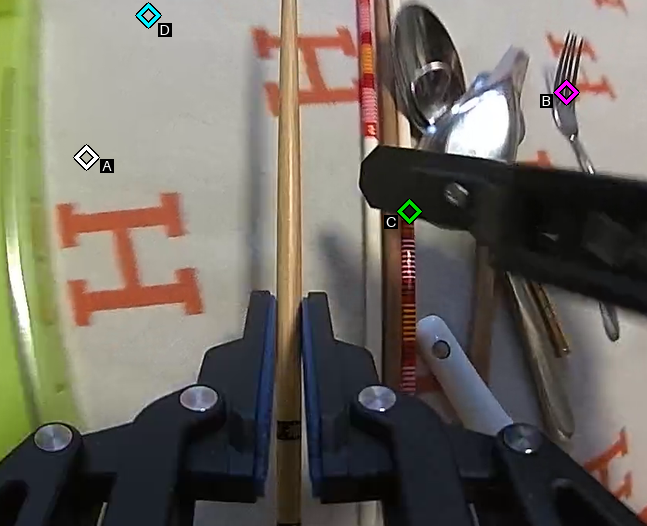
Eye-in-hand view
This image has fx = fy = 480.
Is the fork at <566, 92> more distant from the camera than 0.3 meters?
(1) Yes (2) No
2

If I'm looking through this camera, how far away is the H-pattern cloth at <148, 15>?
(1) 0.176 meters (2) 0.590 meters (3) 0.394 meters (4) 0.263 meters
1

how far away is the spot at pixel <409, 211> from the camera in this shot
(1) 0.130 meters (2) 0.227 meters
1

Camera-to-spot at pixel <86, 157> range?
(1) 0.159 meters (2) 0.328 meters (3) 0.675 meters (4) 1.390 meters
1

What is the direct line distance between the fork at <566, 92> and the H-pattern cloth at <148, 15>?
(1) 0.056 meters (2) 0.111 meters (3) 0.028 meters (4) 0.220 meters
4

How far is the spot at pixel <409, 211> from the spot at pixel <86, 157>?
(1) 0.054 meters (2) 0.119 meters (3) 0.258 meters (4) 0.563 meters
2

